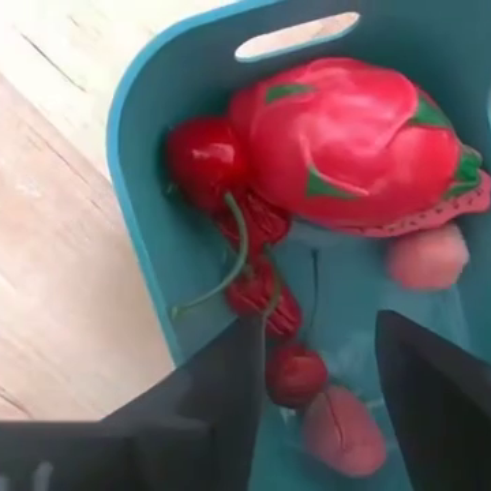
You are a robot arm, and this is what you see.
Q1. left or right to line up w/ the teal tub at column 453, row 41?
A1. The teal tub at column 453, row 41? right.

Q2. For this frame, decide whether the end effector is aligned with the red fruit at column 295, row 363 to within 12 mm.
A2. no

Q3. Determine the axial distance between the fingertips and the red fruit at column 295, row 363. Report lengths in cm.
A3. 2.0 cm ahead.

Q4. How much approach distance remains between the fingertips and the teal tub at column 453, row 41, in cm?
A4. 3.4 cm forward.

